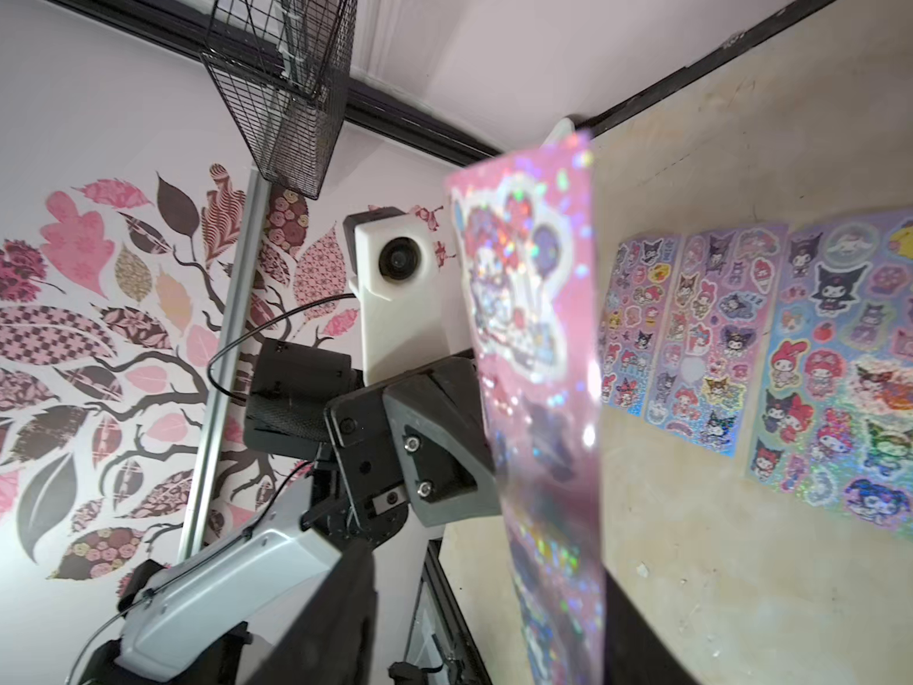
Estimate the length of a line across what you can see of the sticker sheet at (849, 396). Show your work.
Actual span ≈ 16.8 cm
Edges: (831, 509), (881, 213)
Span in the image = √((881 - 831)² + (509 - 213)²) = 300 px
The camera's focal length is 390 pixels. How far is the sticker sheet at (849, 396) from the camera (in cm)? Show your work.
Distance from the camera = focal length × actual span / span in the image = 390 × 16.8 / 300 = 21.8 cm
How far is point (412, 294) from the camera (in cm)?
18.9
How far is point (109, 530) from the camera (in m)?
0.63
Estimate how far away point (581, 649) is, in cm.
6.5
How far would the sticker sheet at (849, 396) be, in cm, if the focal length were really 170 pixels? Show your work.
Distance from the camera = focal length × actual span / span in the image = 170 × 16.8 / 300 = 9.5 cm
